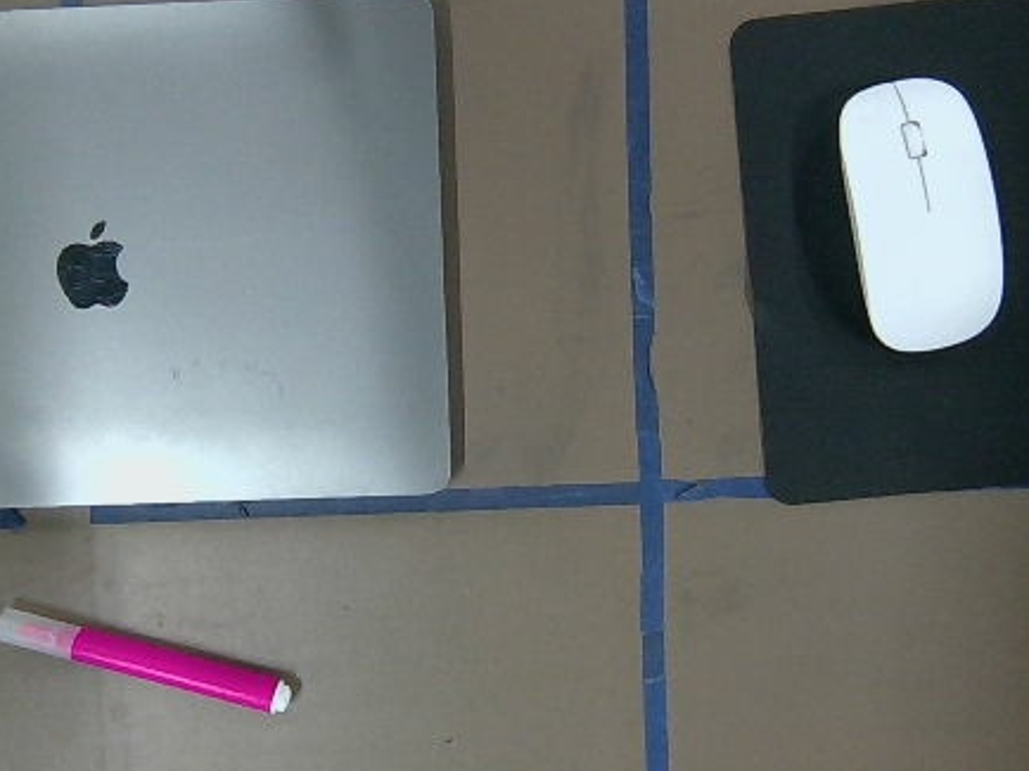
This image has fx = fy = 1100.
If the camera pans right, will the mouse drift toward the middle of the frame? yes
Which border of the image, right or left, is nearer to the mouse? right
